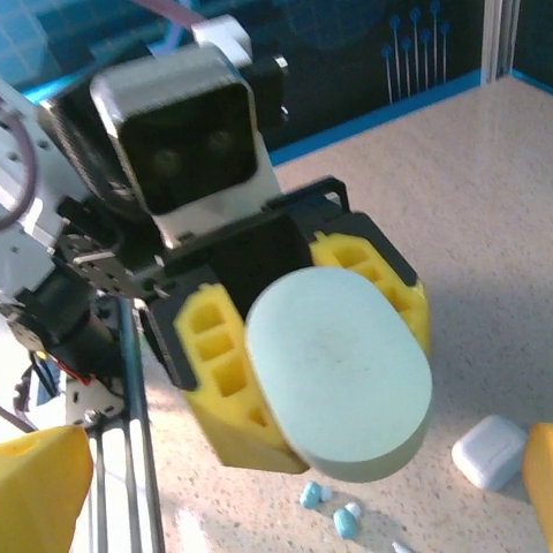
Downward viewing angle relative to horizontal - 43°
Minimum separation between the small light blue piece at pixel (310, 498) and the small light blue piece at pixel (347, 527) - 1.8 centimeters
